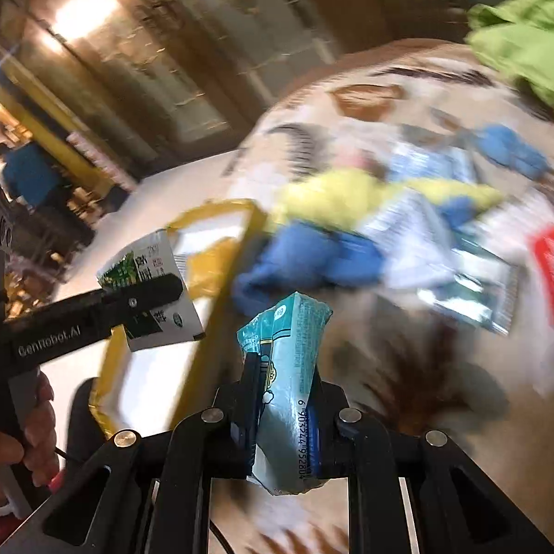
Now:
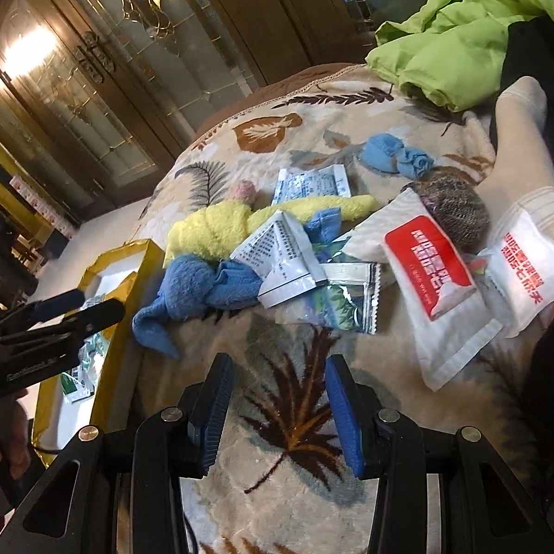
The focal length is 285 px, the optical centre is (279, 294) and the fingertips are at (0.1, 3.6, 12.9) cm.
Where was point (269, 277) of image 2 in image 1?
[399, 257]
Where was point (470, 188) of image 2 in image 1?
out of view
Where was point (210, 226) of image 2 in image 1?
[333, 194]
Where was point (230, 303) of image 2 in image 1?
[352, 279]
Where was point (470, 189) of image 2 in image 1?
out of view
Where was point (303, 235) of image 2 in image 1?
[437, 220]
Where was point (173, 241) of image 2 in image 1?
[288, 204]
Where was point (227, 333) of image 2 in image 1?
[344, 312]
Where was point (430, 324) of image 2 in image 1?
[552, 332]
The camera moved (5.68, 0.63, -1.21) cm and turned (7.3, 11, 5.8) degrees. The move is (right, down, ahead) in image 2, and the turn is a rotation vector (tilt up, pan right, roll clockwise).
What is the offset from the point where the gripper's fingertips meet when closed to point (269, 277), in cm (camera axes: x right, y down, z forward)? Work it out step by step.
Same point in image 1: (399, 257)
Lens distortion: too large to triangulate
Estimated depth ≈ 22.7 cm
Right of the camera = (x - centre x) × depth / focal length = (269 - 279) × 22.7 / 285 = -0.8 cm
Down from the camera = (y - centre y) × depth / focal length = (277 - 294) × 22.7 / 285 = -1.4 cm
From the fingertips = (right, down, depth) - fingertips = (-0.8, -1.4, 22.7) - (0.1, 3.6, 12.9) = (-0.9, -5.0, 9.8) cm
Would closing now pinch that exact spot? no
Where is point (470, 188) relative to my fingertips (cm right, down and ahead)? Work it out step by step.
Same point in image 1: out of view, so can't triangulate
Estimated depth ≈ 16.1 cm
Right of the camera ≈ 13.8 cm
Down from the camera ≈ -7.6 cm
From the fingertips = (right, down, depth) - fingertips = (13.8, -7.6, 16.1) - (0.1, 3.6, 12.9) = (13.7, -11.2, 3.2) cm
Would closing now pinch that exact spot? no
